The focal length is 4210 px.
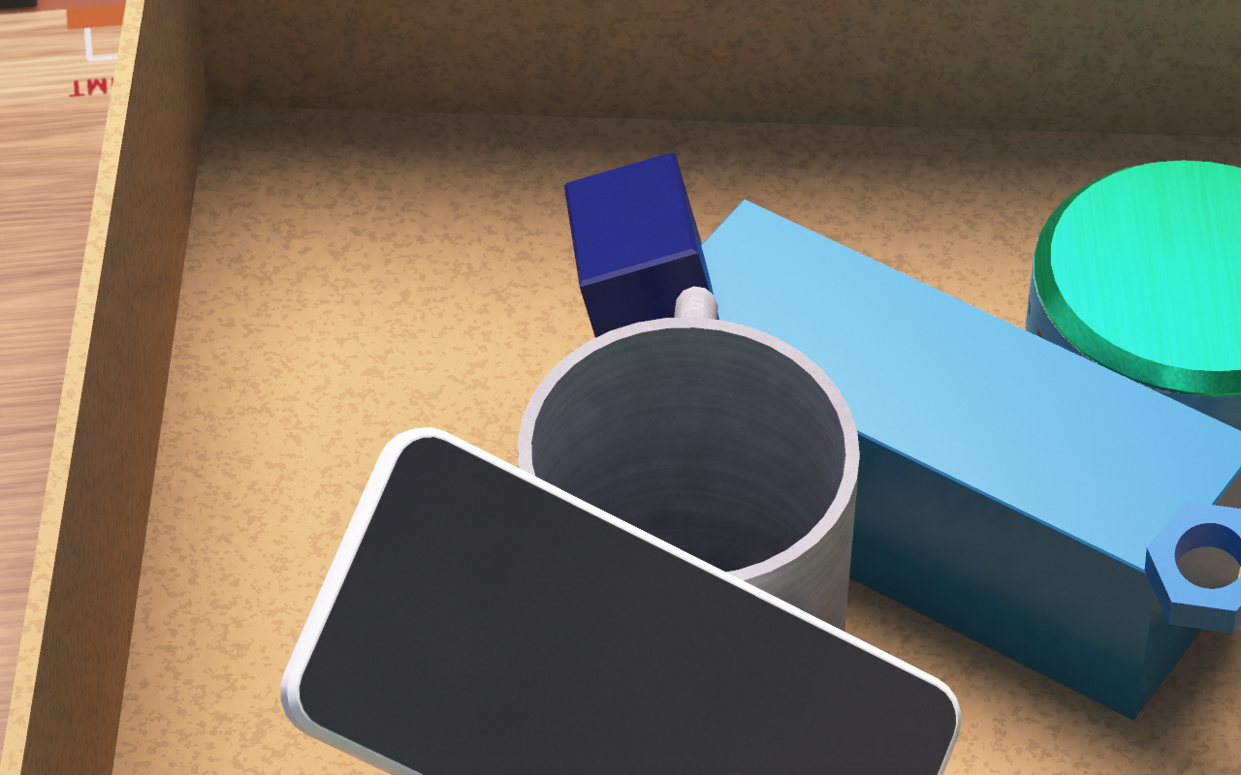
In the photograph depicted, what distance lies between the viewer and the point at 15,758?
85.8 centimetres

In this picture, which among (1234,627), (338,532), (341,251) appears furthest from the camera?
(341,251)

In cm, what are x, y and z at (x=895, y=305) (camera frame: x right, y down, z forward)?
(6.8, -2.0, 104.2)

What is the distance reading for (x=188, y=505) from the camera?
41.89 inches

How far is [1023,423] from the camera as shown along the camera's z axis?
1015mm

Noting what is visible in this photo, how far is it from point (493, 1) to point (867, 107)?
0.357ft

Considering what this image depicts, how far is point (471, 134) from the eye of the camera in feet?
3.808

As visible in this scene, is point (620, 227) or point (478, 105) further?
point (478, 105)

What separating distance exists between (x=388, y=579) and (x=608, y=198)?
210 millimetres

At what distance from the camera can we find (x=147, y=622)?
1037 mm

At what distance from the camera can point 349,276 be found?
44.15 inches

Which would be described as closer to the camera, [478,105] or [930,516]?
[930,516]

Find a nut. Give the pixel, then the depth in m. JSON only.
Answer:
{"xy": [1182, 593], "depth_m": 0.965}

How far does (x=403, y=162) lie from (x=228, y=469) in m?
0.122

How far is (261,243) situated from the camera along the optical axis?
3.706 ft

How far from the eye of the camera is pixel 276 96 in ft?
3.818

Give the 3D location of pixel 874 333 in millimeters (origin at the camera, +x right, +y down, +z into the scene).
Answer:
(62, -13, 1035)
